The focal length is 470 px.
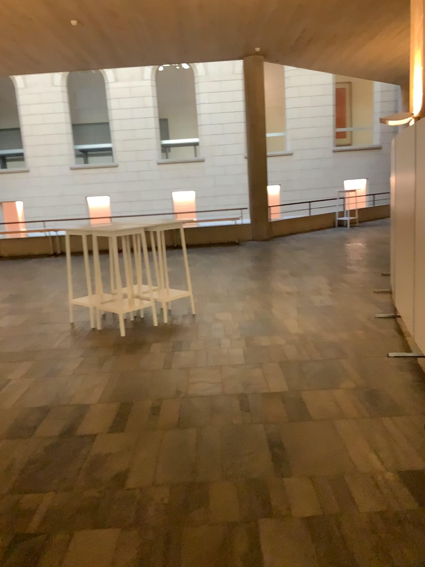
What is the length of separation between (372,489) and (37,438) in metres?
2.04

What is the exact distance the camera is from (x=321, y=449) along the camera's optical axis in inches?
107

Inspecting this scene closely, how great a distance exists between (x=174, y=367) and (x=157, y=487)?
1657 mm

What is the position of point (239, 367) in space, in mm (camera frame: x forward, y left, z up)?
(4023, -234, -769)

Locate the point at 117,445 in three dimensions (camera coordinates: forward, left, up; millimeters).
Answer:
(2898, 578, -1029)

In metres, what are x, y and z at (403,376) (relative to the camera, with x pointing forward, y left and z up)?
(3.61, -1.46, -0.76)

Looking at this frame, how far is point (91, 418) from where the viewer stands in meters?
3.26

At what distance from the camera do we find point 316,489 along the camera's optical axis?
2.37 meters

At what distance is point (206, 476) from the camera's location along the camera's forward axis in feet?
8.34

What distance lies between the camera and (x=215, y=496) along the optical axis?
2.38 meters

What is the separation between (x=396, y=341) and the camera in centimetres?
434

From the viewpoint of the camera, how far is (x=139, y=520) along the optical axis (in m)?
2.23

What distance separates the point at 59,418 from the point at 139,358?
3.81ft

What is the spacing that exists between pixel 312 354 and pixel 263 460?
67.3 inches

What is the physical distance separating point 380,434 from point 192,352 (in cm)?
202

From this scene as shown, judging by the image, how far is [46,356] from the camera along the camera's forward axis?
14.9 ft

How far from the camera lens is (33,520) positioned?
2281 mm
